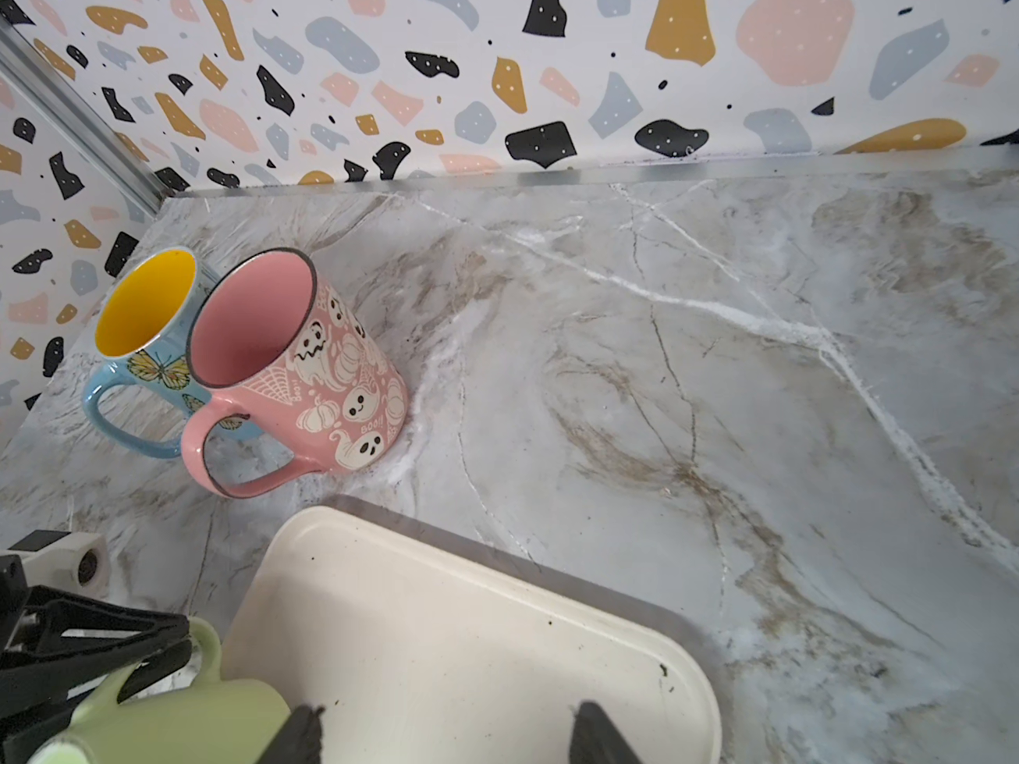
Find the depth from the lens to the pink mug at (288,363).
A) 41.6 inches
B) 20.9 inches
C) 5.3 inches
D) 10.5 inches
D) 10.5 inches
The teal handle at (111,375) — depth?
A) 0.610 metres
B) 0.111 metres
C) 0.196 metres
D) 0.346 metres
D) 0.346 metres
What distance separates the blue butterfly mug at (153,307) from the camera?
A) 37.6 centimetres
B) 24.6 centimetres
A) 37.6 centimetres
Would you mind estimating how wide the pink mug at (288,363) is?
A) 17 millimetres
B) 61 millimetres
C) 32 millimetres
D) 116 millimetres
D) 116 millimetres
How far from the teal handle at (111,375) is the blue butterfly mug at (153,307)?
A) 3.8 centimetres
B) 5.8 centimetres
B) 5.8 centimetres
